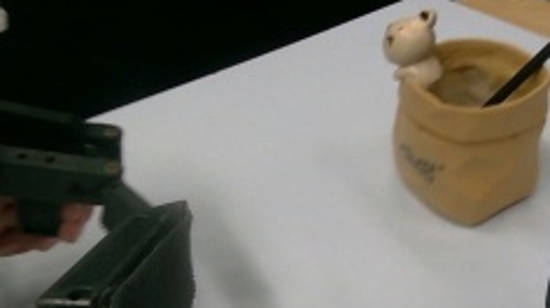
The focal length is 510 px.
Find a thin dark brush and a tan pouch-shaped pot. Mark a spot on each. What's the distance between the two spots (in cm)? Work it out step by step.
Thin dark brush: pixel (539, 57), depth: about 24.6 cm
Tan pouch-shaped pot: pixel (467, 136), depth: about 23.9 cm
Difference in the image plane: about 5.5 cm
Depth difference = 24.6 - 23.9 = 0.7 cm
Distance = sqrt(difference in the image plane^2 + depth difference^2) = sqrt(5.5^2 + 0.7^2) = 5.5 cm
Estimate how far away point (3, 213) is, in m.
0.231
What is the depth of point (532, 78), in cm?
25.4
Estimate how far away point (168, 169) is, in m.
0.374
